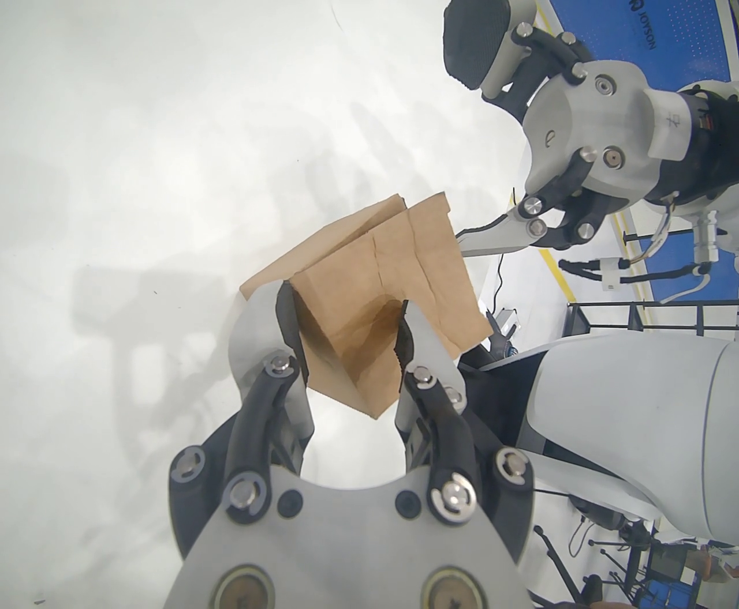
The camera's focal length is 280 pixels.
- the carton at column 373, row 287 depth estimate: 128 millimeters
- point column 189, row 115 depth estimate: 152 millimeters
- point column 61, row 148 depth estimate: 118 millimeters
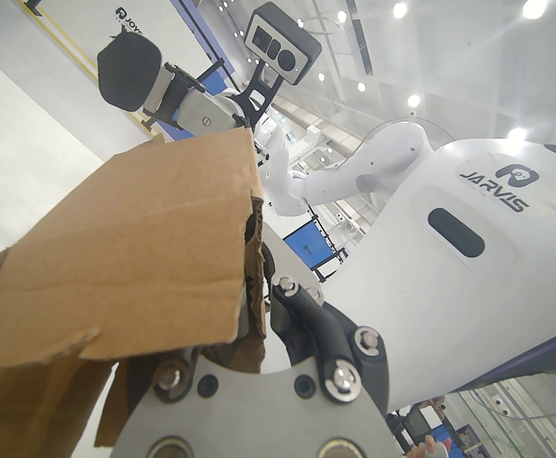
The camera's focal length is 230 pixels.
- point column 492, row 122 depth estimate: 3631 millimeters
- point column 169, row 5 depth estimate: 1849 millimeters
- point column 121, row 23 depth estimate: 1828 millimeters
